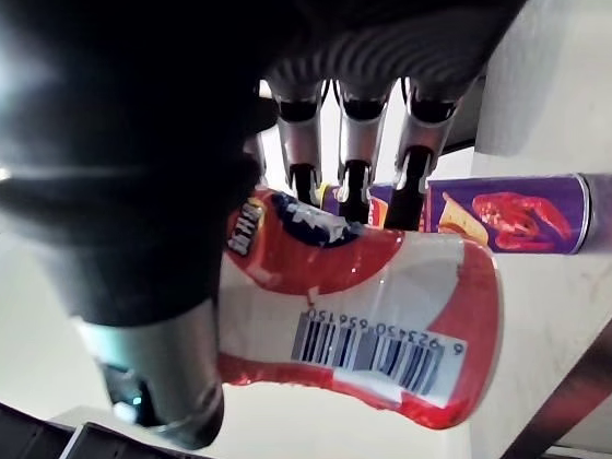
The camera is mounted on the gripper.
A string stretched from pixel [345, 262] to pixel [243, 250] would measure 31 millimetres.
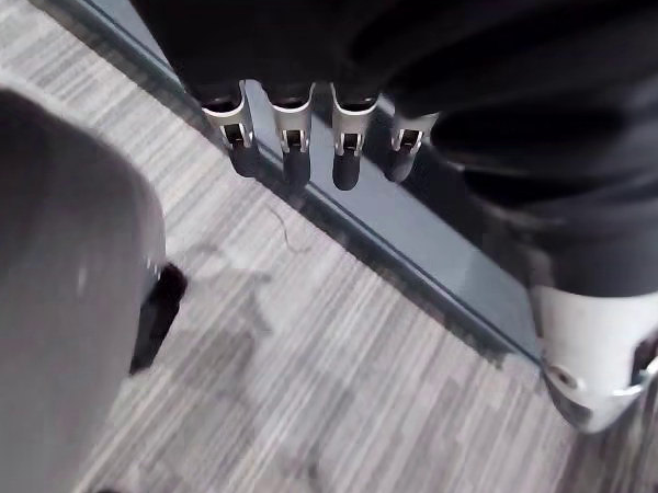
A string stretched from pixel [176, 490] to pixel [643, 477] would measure 961 millimetres.
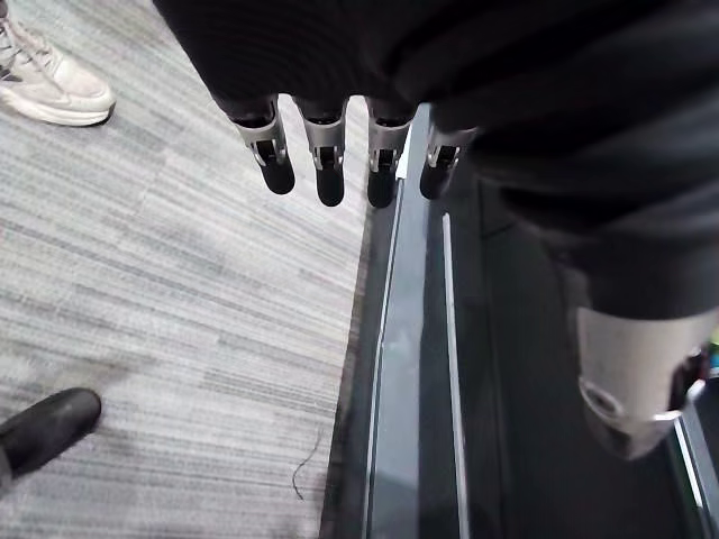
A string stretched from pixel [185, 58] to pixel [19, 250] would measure 515 millimetres.
